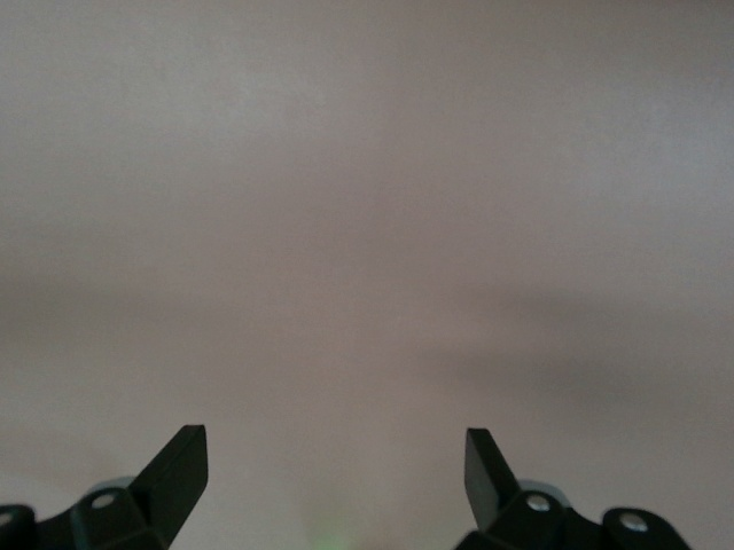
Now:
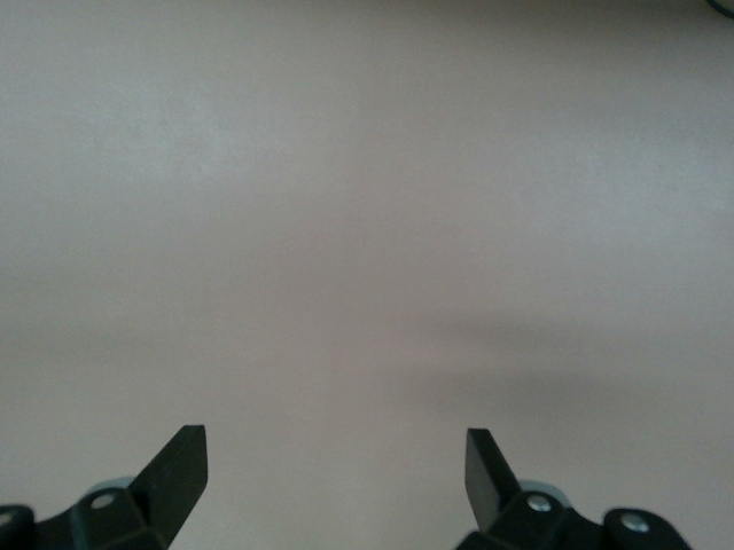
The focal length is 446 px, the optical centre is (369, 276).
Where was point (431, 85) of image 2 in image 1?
[478, 22]
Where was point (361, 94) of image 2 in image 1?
[400, 32]
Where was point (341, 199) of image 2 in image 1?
[374, 150]
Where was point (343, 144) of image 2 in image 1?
[378, 89]
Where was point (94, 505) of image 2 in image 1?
on the gripper
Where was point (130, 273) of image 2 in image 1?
[157, 222]
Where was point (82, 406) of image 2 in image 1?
[113, 352]
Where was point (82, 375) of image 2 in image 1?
[112, 322]
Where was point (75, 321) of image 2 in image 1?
[105, 269]
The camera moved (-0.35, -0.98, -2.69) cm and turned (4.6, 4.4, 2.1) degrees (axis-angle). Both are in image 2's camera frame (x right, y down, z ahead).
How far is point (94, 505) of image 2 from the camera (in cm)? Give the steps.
Same point in image 1: it moves with the camera, so can't triangulate
Depth by eye ≈ 10.2 cm
